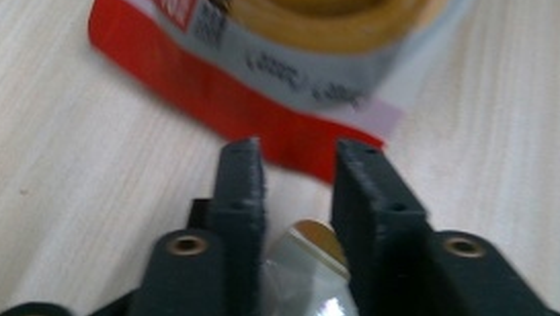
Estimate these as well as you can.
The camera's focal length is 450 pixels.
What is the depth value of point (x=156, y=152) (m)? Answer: 0.129 m.
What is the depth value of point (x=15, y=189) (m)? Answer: 0.117 m.
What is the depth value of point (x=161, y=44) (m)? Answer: 0.130 m.
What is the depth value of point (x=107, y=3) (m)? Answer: 0.133 m.
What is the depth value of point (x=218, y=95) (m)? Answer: 0.131 m.
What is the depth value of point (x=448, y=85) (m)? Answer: 0.160 m.
